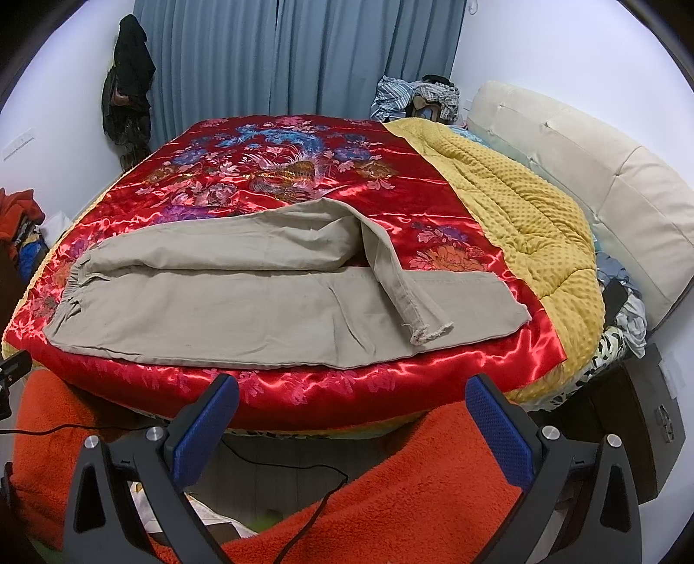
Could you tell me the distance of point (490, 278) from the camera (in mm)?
461

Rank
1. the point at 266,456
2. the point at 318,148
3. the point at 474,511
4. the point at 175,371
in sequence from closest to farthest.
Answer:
the point at 474,511 < the point at 175,371 < the point at 266,456 < the point at 318,148

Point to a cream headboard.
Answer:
(585, 165)

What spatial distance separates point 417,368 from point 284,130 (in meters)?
1.274

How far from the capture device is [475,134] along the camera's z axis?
1232mm

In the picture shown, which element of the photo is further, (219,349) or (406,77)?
(406,77)

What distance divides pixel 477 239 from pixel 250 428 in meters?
0.600

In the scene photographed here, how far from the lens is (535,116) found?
774 mm

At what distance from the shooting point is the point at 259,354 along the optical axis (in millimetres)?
313

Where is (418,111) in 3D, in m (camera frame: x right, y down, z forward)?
(0.593, -1.620, 1.840)

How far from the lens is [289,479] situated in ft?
2.084

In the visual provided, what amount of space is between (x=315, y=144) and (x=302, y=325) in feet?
2.870

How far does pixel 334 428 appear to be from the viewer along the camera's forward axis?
11.97 inches

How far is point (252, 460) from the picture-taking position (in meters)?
0.651

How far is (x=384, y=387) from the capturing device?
1.007 ft

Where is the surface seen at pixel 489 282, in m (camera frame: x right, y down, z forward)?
(0.262, -0.032, 0.453)

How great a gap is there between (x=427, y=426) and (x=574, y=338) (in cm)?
32.5

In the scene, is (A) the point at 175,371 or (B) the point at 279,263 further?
(B) the point at 279,263

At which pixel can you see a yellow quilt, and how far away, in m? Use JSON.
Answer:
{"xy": [520, 217], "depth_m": 0.649}
